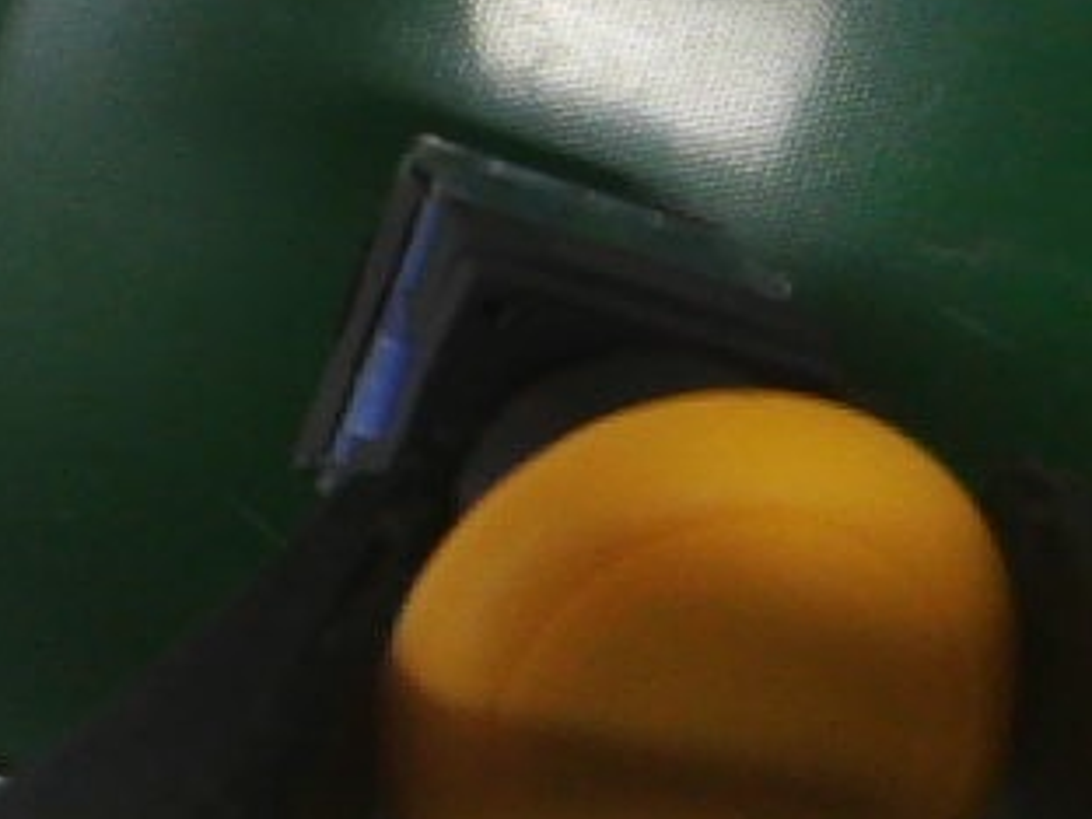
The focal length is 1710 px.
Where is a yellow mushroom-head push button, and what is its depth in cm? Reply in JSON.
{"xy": [694, 701], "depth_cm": 10.1}
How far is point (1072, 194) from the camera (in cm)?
20.4
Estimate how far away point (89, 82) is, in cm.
18.3
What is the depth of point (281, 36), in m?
0.186
